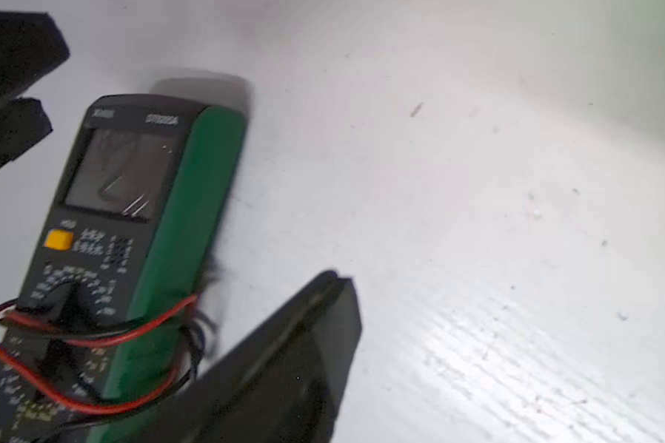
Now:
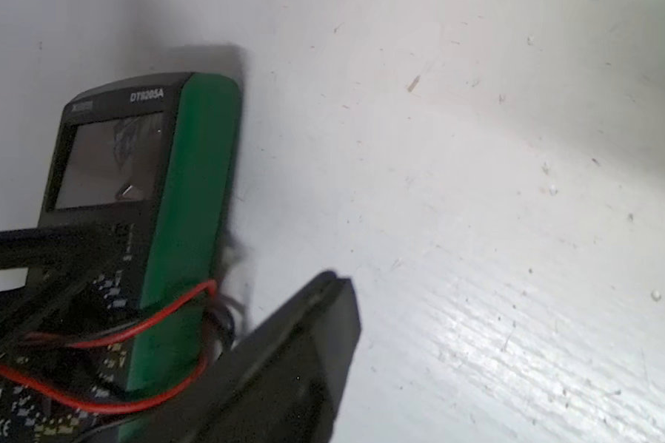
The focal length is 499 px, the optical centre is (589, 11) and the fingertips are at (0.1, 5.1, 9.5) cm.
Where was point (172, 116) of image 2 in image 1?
[182, 143]
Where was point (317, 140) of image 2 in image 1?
[319, 161]
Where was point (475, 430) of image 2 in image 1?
[454, 431]
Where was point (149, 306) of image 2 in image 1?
[135, 319]
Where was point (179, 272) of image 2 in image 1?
[168, 285]
